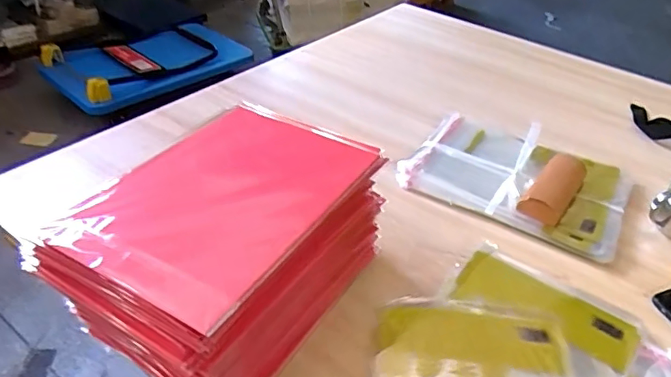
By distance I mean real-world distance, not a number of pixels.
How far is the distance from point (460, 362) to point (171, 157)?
39.5 cm

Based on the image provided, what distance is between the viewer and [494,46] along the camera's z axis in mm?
1118

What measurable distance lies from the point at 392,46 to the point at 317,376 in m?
0.842

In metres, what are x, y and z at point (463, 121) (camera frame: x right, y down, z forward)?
(0.245, -0.128, 0.969)

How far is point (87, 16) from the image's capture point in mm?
2528

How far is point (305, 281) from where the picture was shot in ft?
1.808

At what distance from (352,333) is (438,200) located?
0.921 feet

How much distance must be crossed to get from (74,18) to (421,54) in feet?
6.716

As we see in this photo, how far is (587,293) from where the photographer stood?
0.659 meters

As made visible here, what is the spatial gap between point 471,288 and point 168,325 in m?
0.381

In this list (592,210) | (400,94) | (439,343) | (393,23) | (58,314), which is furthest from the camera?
(58,314)

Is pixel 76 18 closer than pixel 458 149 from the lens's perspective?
No

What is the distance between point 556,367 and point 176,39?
7.459 ft

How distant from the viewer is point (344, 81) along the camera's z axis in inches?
43.59

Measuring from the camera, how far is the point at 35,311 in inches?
67.75

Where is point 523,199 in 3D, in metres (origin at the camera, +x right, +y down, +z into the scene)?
(0.292, 0.017, 0.786)

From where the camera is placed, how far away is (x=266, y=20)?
8.912ft

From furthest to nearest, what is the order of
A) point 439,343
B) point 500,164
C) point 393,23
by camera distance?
point 393,23 > point 500,164 > point 439,343

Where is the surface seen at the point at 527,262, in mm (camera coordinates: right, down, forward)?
(266, 102, 699)

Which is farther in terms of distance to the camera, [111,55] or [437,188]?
[111,55]

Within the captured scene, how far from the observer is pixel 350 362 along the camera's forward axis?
59.2 centimetres

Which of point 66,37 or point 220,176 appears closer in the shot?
point 220,176

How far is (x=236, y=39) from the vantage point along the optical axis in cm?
267.1
